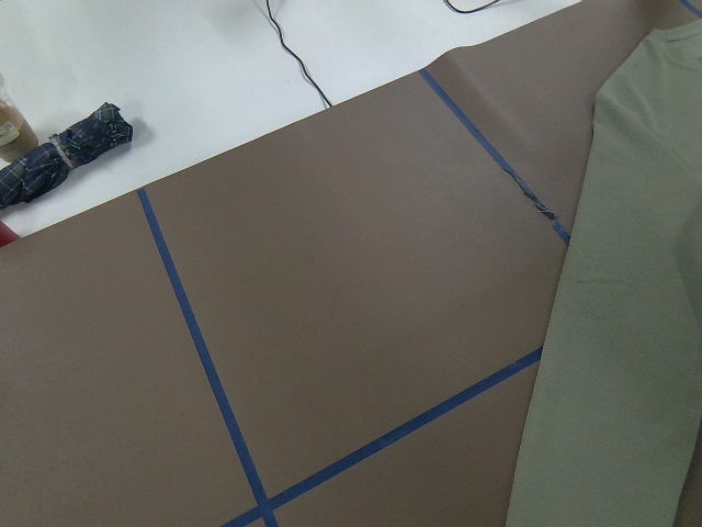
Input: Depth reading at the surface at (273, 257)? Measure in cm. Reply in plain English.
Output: In camera coordinates, the surface at (273, 257) has a depth of 56.9 centimeters.
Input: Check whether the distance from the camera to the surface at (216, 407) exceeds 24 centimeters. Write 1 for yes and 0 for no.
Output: 1
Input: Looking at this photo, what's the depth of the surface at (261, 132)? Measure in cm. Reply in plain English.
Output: The surface at (261, 132) has a depth from the camera of 79.3 centimeters.
